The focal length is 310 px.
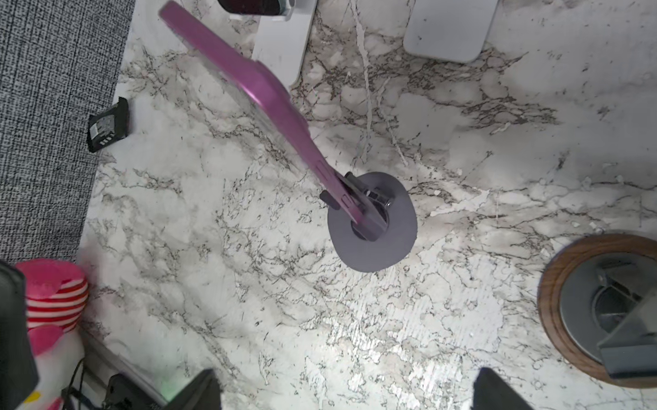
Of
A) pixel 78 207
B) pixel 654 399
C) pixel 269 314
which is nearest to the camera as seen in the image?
pixel 654 399

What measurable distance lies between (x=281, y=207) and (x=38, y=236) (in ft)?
1.456

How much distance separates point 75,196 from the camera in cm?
53.4

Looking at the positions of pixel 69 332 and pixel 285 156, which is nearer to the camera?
pixel 285 156

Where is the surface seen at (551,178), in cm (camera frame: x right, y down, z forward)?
(16.9, -1.9, 22.2)

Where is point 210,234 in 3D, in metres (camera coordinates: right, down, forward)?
(-0.139, 0.033, 0.371)

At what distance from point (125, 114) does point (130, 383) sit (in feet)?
1.111

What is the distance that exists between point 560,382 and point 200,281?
36.2cm

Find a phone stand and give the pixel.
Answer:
(373,240)

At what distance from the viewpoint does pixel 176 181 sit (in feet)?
1.326

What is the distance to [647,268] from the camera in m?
0.183

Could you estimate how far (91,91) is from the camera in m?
0.517

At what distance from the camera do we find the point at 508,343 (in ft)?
0.731

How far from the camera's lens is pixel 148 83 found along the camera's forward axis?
446 millimetres

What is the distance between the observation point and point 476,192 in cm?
24.5

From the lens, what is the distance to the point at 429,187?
10.31 inches

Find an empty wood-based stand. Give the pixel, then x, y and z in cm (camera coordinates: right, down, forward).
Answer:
(581, 260), at (17.7, 3.6, 20.1)

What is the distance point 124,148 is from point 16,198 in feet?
0.584
